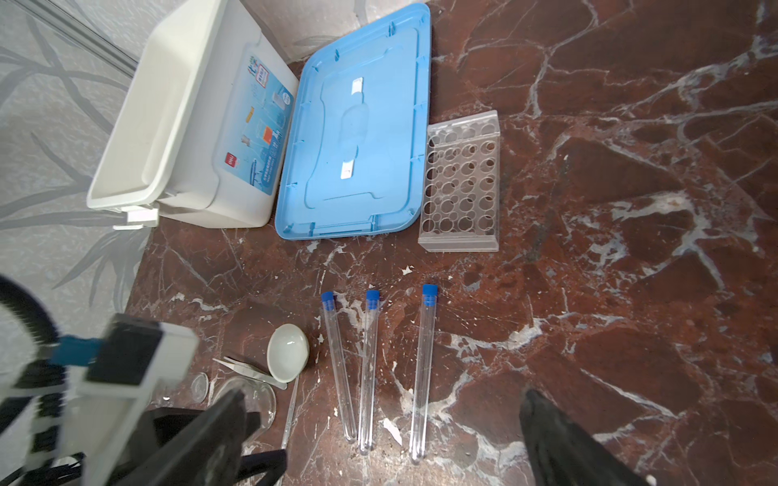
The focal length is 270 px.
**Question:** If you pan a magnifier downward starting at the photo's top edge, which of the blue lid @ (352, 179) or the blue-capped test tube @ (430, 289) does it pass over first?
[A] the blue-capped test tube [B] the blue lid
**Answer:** B

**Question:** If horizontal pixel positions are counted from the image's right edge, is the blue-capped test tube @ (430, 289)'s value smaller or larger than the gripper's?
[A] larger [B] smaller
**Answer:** B

